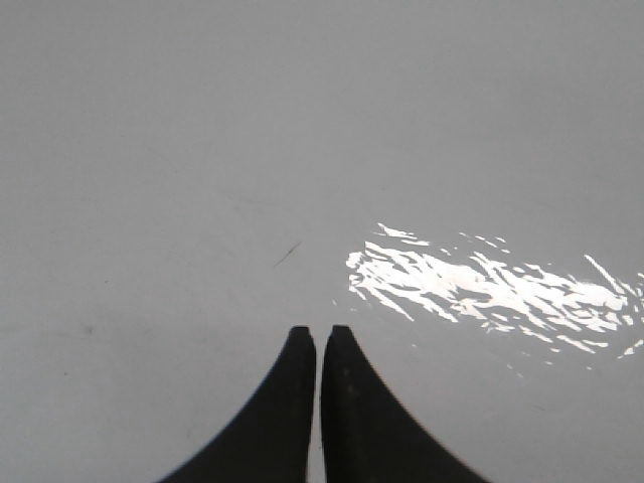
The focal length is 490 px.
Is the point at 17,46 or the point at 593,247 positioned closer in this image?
the point at 593,247

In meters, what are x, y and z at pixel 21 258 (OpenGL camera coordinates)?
(-0.136, -0.017, -0.226)

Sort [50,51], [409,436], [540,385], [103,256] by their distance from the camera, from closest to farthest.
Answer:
[409,436] < [540,385] < [103,256] < [50,51]

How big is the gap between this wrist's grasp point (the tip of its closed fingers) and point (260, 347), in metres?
0.102

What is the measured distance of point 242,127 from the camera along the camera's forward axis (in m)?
0.265

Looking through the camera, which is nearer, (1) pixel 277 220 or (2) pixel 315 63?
(1) pixel 277 220

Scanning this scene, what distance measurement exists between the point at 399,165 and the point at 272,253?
0.269 feet

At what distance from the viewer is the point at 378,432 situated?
0.240ft

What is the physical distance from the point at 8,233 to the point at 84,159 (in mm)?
49

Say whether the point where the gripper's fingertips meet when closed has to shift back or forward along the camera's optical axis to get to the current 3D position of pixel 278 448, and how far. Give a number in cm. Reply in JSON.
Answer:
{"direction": "back", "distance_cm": 4.9}

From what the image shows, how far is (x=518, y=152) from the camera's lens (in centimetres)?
26.5

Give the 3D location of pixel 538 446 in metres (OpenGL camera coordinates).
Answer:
(0.085, -0.088, -0.196)

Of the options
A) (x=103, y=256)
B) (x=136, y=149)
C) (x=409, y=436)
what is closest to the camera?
(x=409, y=436)

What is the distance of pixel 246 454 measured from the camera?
6.6cm

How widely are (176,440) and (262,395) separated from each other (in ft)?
0.438

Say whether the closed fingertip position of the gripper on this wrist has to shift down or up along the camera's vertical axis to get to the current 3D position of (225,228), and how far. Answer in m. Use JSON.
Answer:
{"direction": "up", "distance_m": 0.029}

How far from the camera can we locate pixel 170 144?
258 mm

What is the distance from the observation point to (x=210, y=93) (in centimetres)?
27.5

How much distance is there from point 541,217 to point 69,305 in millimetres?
223

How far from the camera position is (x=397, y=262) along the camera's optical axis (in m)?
0.233

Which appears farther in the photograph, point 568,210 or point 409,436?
point 568,210

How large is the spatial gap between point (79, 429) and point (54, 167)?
0.415 ft

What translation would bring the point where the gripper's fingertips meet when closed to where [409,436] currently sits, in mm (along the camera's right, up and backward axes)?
(13, 2, 44)

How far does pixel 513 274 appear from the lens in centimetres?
23.1

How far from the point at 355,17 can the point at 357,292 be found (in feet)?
0.585

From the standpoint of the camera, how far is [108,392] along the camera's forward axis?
201 millimetres

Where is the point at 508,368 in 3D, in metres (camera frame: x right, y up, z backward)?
(0.078, -0.062, -0.210)
